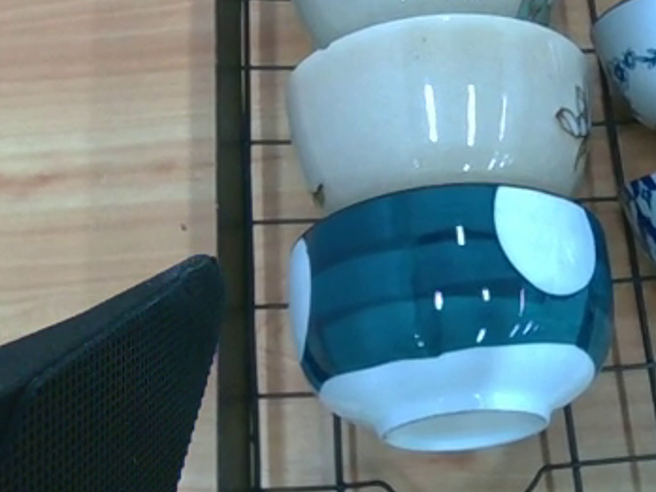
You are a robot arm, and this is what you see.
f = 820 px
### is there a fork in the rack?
no, there's no fork in view.

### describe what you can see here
several glossy bowls or cups are tipped on their sides in a dark wire rack, with some showing painted patterns. the rack sits on a light wood-grain surface. a black textured gripper finger pokes in from the lower left.

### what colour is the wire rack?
black or dark grey

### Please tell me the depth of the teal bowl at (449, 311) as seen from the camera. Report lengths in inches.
9.3 in.

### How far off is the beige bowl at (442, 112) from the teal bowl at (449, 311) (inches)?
2.5 in.

